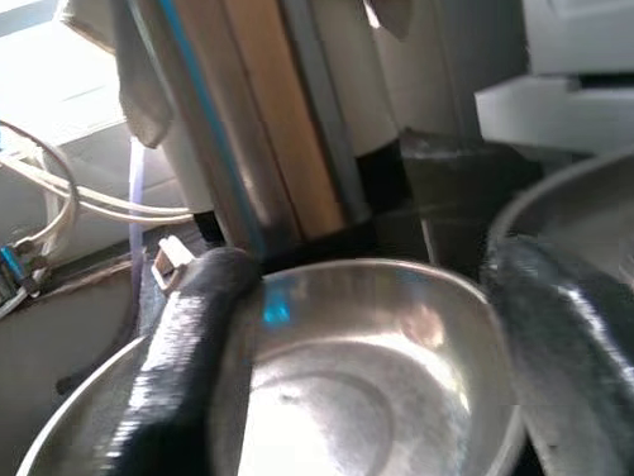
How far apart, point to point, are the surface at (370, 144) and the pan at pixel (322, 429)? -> Just about 0.298 m.
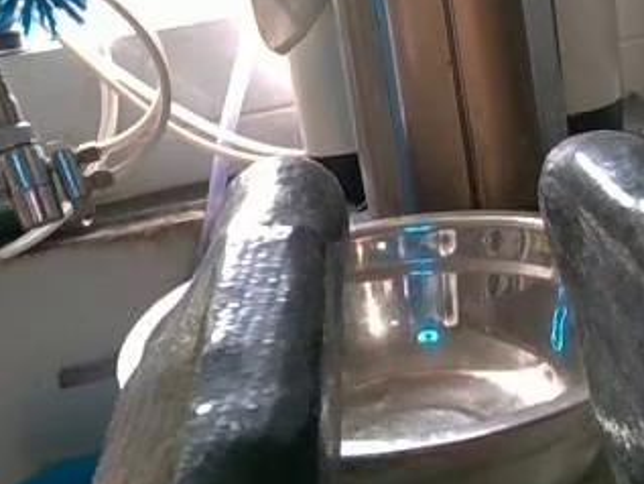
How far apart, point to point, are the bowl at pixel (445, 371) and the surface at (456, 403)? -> Just about 0.013 m.
